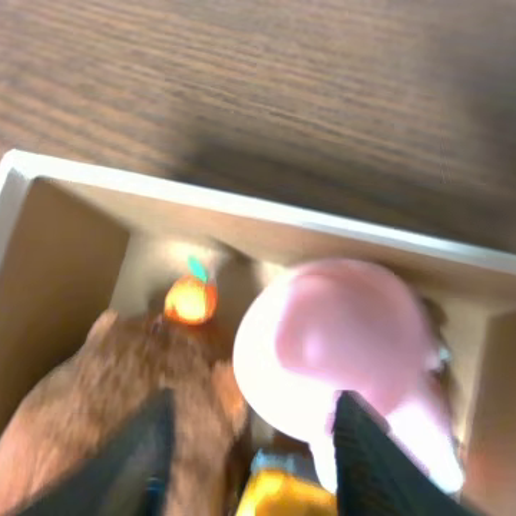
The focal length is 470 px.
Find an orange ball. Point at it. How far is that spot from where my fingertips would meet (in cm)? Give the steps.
Where the fingertips would meet: at (251, 426), depth ≈ 9.5 cm
Orange ball: at (191, 301), depth ≈ 18.5 cm
Ahead = object depth − fingertip depth = 18.5 − 9.5 = 9.0 cm
Right of the fingertips ≈ -2.4 cm
Down from the fingertips ≈ -1.7 cm
Straight-line distance = √(ahead² + right² + down²) = √(9.0² + (-2.4)² + (-1.7)²) = 9.5 cm
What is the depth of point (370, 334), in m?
0.15
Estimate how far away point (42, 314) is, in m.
0.18
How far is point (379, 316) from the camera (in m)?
0.15
